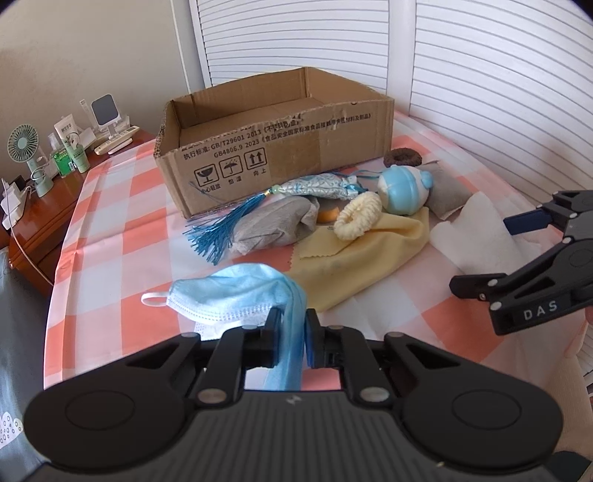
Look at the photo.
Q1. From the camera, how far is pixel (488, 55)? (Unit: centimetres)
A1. 26 cm.

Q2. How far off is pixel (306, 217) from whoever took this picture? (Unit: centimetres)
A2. 22 cm.

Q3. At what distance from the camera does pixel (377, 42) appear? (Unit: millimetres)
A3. 418 mm.

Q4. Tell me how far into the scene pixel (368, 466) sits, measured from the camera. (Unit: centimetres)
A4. 4 cm.

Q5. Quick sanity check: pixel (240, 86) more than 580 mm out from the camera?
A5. No.

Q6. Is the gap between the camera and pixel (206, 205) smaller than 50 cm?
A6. Yes.

